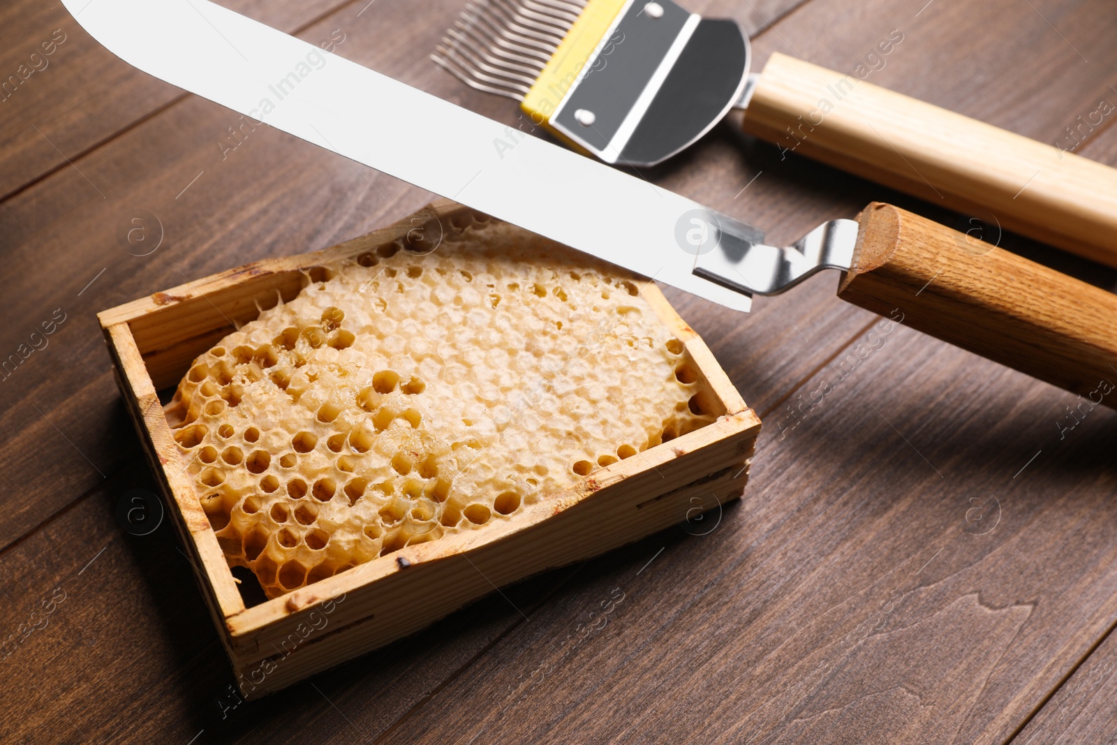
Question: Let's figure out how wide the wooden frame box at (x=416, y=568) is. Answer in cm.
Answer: 12.1cm

